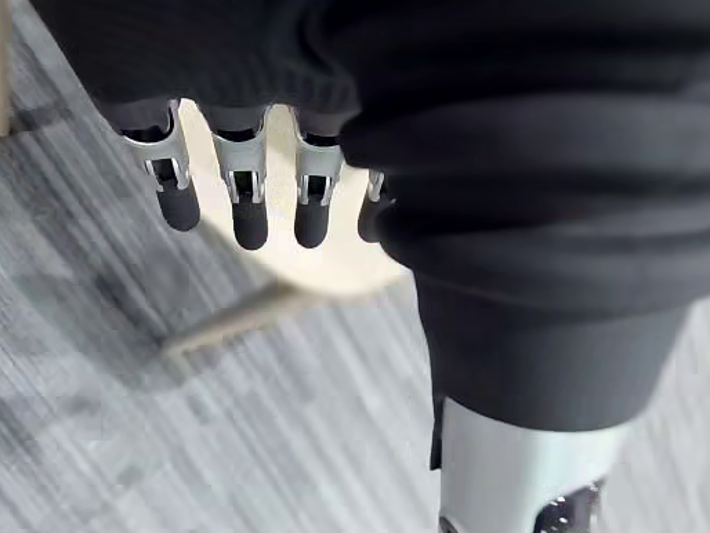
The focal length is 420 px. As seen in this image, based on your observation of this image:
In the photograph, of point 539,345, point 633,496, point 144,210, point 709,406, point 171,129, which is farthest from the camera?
point 709,406

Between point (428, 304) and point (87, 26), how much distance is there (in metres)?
0.071

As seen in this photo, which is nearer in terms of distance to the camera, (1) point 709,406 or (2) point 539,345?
(2) point 539,345

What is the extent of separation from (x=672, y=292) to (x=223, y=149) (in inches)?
4.59

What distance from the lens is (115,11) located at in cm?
6.4

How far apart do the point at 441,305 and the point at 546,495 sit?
0.034 m

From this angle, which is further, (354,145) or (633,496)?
(633,496)

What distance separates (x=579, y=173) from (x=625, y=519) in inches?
54.76

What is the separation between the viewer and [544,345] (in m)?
0.059

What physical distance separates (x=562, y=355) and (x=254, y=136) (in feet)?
0.351

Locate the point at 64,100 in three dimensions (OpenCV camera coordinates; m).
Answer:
(-0.385, -0.219, 0.546)

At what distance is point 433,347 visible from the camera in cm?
7.2

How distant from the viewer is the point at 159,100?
0.294 feet

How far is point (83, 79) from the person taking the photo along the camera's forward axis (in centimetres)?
8.2

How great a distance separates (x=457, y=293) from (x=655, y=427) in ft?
5.046

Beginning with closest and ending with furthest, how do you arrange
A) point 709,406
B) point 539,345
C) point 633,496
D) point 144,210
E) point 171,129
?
point 539,345
point 171,129
point 144,210
point 633,496
point 709,406

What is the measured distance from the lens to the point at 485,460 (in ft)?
0.215

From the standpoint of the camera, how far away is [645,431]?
1.203 meters

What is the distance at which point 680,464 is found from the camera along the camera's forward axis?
129.9 centimetres

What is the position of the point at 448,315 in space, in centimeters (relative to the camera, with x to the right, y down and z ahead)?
(1.4, 0.8, 6.6)

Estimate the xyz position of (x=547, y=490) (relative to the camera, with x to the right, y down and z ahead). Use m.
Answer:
(0.030, 0.035, 0.064)

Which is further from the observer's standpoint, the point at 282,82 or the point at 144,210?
the point at 144,210

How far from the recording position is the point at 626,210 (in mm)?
51
